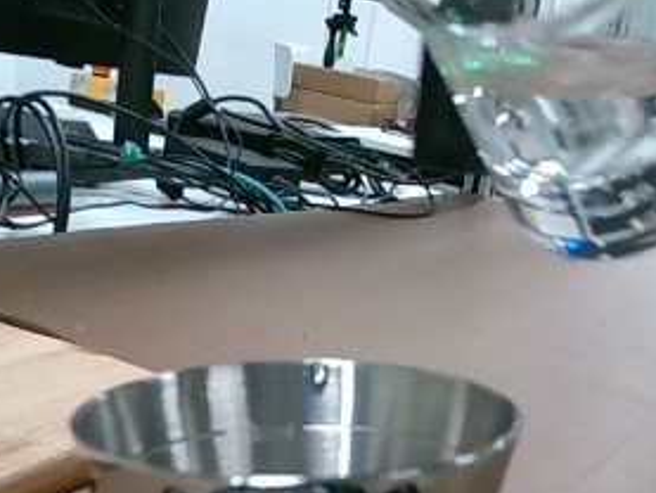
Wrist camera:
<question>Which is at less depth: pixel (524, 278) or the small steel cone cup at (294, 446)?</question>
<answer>It's the small steel cone cup at (294, 446).</answer>
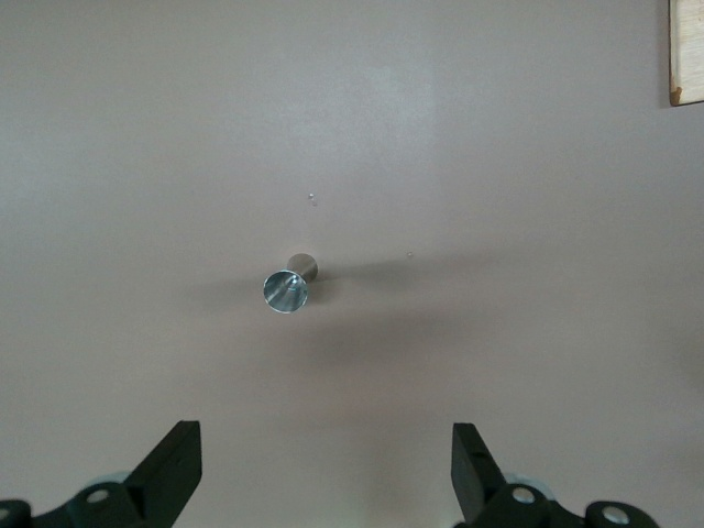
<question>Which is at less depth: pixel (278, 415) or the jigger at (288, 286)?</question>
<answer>It's the jigger at (288, 286).</answer>
